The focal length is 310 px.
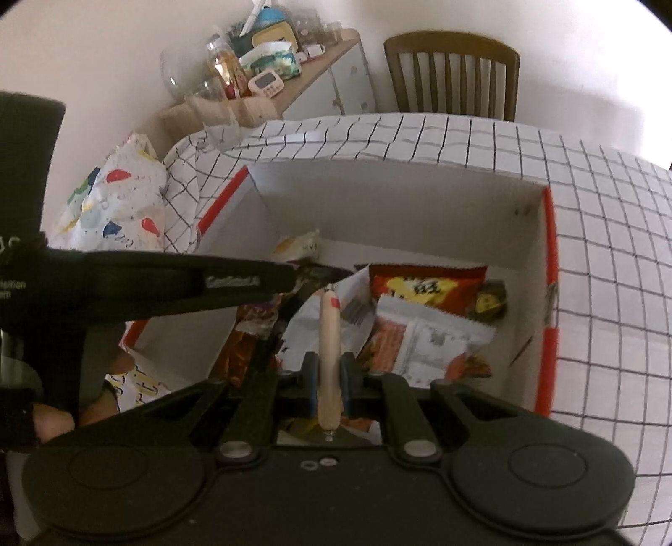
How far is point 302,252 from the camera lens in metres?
0.293

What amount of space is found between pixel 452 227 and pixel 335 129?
31.0 centimetres

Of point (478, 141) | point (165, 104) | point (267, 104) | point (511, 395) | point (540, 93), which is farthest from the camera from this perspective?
point (540, 93)

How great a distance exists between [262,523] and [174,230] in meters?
0.475

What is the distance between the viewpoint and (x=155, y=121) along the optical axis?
1.991ft

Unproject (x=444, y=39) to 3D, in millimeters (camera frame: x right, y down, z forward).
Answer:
(343, -745, 677)

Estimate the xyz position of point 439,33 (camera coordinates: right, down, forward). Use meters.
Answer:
(0.329, -0.761, 0.669)

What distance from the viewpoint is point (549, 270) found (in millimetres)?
146

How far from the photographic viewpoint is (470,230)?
24.1cm

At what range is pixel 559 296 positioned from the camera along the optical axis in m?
0.229

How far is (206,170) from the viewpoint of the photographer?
485mm

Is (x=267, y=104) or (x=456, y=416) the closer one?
(x=456, y=416)

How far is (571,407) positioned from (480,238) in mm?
164

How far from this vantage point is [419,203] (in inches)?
9.57

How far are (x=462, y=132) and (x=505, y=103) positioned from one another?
0.569 metres

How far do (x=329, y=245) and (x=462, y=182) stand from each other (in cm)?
15.8

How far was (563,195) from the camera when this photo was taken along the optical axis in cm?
28.5

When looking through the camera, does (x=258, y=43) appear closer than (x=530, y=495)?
No

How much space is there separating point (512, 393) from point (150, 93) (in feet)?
2.888

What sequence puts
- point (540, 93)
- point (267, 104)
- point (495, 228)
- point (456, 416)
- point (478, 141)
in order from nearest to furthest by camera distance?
point (456, 416) < point (495, 228) < point (478, 141) < point (267, 104) < point (540, 93)

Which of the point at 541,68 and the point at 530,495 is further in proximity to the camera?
the point at 541,68

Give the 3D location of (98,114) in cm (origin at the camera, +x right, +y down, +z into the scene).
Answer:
(-51.4, -38.3, 47.0)

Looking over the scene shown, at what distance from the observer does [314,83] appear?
622 millimetres
